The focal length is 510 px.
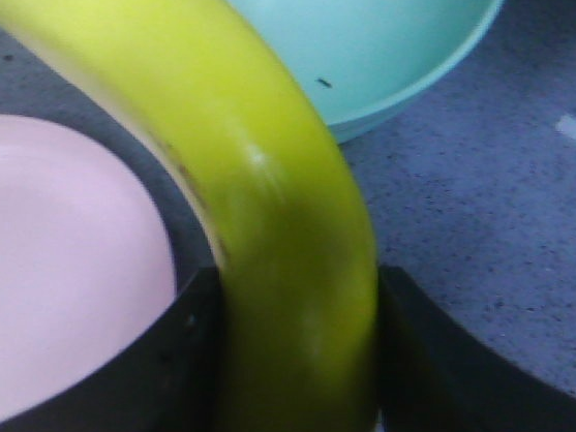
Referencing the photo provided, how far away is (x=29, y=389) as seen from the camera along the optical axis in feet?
0.773

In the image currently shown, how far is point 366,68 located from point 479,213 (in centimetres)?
9.8

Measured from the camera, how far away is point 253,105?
3.45 inches

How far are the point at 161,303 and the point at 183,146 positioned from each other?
15.7cm

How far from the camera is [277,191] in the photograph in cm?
8.8

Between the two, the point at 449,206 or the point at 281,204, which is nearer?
the point at 281,204

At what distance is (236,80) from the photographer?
87 mm

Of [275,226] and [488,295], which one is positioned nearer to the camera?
[275,226]

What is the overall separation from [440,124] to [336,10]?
0.088 meters

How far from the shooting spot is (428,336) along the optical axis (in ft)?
0.267

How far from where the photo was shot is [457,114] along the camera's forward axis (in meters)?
0.287

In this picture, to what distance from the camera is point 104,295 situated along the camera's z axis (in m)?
0.246

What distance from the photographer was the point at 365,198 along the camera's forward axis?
0.887 feet

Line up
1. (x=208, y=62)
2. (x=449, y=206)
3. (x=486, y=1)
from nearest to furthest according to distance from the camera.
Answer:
(x=208, y=62) → (x=486, y=1) → (x=449, y=206)

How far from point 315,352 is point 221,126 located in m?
0.042

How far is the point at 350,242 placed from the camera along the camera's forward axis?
0.094m

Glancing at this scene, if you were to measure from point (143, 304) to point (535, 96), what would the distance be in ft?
0.796

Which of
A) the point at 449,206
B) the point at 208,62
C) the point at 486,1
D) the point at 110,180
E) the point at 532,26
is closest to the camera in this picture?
the point at 208,62

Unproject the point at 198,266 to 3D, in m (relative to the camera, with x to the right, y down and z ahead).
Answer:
(-0.045, 0.025, 0.258)

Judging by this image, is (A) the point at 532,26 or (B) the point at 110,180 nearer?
(B) the point at 110,180

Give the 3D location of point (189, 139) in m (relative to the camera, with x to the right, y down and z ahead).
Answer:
(-0.017, -0.013, 0.089)

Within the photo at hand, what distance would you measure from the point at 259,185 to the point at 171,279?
156 mm

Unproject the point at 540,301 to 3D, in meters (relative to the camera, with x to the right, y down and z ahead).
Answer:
(0.126, 0.042, 0.257)
